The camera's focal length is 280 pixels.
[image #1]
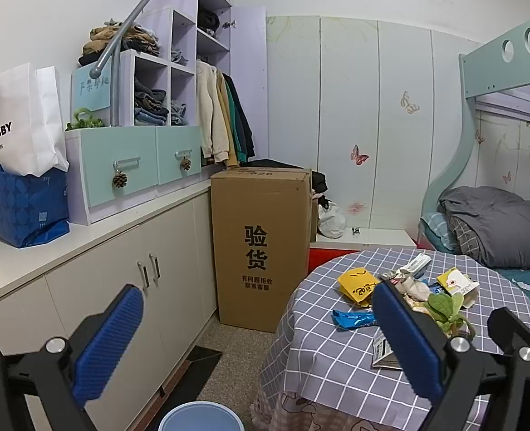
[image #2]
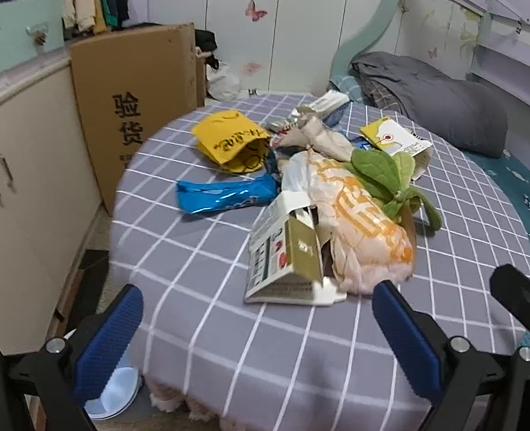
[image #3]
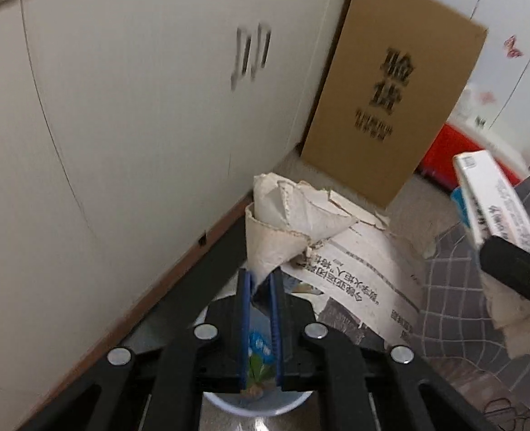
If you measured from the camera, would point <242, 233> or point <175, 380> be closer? Point <175, 380>
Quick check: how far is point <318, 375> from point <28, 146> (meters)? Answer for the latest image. About 0.319 m
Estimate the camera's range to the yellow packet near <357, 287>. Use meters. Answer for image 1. About 0.500 m
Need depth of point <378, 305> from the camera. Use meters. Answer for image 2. About 0.104 m
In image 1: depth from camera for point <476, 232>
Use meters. About 1.122 m
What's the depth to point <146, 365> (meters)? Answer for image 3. About 0.074 m
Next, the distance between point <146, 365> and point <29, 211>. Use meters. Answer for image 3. About 0.304 m
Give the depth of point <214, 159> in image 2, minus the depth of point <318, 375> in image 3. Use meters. 0.231 m
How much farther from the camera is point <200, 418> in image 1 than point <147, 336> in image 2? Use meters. 0.536 m
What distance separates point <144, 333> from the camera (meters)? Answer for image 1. About 0.855 m
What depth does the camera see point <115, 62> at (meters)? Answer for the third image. About 0.251 m
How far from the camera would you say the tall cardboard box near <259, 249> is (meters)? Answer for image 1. About 1.303 m
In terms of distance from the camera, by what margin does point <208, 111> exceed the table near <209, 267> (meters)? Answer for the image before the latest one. About 0.242 m
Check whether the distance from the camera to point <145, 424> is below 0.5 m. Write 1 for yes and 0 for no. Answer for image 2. 0
